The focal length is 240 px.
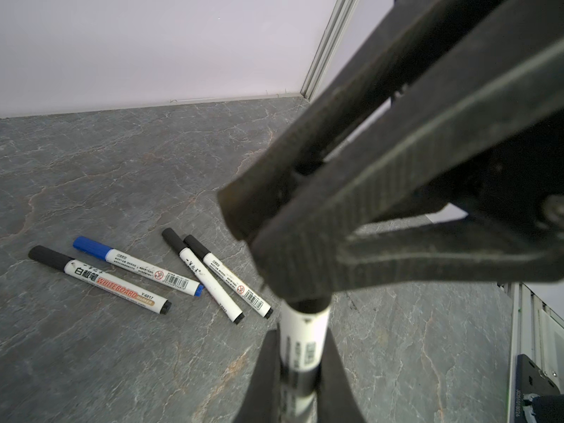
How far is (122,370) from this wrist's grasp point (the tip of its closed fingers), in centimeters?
20.9

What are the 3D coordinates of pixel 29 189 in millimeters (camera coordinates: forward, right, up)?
(282, -286, 23)

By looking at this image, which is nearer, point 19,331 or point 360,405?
point 19,331

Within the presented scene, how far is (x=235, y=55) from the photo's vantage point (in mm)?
512

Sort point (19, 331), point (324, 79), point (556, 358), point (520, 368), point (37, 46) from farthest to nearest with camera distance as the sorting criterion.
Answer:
point (324, 79), point (556, 358), point (520, 368), point (37, 46), point (19, 331)

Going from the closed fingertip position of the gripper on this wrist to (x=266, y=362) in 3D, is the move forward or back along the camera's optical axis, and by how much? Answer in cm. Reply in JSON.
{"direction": "back", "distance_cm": 1.9}

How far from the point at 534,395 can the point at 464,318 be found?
12.1cm

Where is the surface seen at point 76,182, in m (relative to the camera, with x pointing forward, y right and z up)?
(0.307, -0.255, 0.035)

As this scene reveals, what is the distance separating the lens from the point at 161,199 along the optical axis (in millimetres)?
335

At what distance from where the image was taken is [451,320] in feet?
1.295

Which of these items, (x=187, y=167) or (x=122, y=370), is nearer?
(x=122, y=370)

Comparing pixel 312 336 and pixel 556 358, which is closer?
pixel 312 336

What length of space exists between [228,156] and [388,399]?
1.335 ft

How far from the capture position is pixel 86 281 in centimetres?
24.9

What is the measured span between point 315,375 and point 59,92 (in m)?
0.488

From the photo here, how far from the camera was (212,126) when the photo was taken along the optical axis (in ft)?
1.530

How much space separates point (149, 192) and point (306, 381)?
328 mm

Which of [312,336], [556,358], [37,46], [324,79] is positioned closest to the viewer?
[312,336]

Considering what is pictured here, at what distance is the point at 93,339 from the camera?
227 millimetres

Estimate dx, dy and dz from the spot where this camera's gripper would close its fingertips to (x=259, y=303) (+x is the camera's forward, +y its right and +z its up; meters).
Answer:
(0.192, -0.030, -0.052)

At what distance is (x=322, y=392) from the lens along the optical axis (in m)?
0.065

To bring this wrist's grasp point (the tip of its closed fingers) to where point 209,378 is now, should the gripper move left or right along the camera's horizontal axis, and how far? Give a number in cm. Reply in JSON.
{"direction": "left", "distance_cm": 7.4}

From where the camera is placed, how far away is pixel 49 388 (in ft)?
0.659

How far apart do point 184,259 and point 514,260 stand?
292mm

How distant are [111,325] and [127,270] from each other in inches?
2.08

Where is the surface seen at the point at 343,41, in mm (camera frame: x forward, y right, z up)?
(644, 170, 439)

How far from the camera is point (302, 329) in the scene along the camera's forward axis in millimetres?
66
